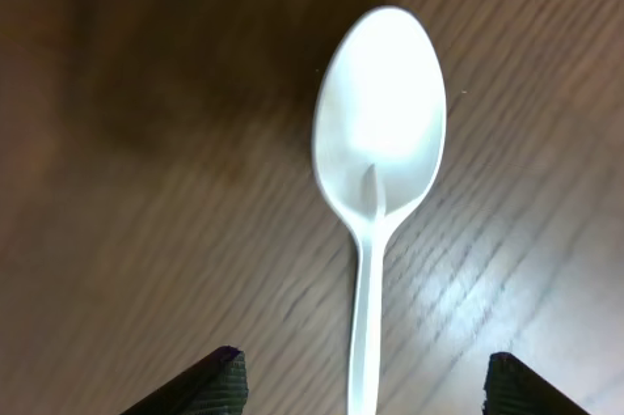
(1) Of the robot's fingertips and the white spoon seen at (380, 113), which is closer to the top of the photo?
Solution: the white spoon seen at (380, 113)
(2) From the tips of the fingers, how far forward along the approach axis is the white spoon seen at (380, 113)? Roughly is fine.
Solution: 5 cm
